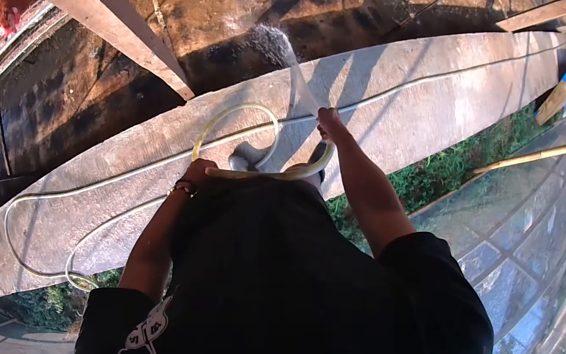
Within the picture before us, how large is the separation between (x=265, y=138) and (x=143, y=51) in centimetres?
83.4

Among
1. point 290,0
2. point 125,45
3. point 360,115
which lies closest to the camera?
point 125,45

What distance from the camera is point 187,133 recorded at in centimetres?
127.7

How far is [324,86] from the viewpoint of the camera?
4.429ft

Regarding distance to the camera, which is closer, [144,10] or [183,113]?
[183,113]

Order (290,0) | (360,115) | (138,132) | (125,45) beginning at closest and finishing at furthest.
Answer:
(125,45) → (138,132) → (360,115) → (290,0)

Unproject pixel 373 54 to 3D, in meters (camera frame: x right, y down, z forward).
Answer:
(0.540, -0.694, 1.316)

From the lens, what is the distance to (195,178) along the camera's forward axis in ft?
1.884

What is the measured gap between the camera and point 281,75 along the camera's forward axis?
1.292 m

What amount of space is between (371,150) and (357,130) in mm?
161

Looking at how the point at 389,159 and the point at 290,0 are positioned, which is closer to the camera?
the point at 389,159

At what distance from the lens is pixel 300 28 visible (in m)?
1.709

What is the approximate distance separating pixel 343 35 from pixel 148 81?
1479mm

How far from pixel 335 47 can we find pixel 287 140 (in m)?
0.914

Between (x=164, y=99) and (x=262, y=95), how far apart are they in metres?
0.840

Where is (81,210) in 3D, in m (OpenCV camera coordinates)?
(-1.221, 0.211, 1.233)

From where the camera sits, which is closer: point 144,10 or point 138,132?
point 138,132

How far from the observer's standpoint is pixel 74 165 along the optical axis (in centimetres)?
118.0

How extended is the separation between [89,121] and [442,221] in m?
2.988

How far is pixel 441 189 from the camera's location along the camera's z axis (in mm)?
2154

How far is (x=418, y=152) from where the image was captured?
59.14 inches

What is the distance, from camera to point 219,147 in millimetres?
1317

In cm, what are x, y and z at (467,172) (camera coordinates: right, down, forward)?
(200.5, -4.3, 228.7)
